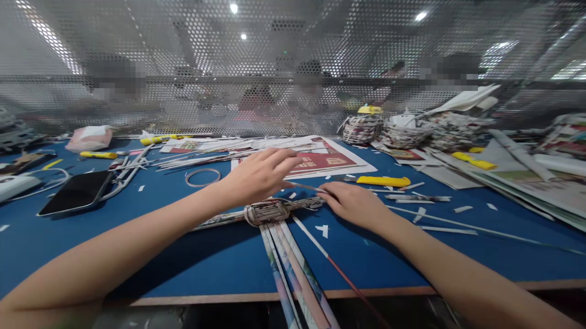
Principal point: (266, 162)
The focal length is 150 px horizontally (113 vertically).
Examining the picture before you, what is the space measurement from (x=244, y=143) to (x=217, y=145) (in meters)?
0.10

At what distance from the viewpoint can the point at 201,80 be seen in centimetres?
435.6

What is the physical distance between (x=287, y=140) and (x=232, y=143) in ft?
0.73

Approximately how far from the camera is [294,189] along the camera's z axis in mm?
349

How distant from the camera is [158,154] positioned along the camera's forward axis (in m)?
0.51

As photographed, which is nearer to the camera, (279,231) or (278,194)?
(279,231)

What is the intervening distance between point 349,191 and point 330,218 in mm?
101

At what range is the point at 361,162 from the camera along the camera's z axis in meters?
0.46

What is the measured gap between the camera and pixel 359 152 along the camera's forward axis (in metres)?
0.54

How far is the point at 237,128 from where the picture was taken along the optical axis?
0.73 meters

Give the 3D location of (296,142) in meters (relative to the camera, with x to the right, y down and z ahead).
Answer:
(0.119, -0.107, 0.586)

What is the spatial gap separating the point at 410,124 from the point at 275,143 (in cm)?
50.9

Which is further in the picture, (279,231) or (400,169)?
(400,169)

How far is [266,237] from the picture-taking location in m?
0.24

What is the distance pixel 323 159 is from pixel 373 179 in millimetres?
152

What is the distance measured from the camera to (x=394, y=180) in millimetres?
372

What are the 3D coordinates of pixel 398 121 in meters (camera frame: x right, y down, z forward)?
(0.492, -0.208, 0.553)

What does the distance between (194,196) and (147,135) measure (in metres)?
0.62

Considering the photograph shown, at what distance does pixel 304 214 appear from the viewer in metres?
0.28

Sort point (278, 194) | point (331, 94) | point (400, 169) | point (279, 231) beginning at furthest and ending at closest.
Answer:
point (331, 94) → point (400, 169) → point (278, 194) → point (279, 231)

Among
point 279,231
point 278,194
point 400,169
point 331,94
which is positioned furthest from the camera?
point 331,94

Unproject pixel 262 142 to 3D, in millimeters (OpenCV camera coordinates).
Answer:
(-14, -108, 583)
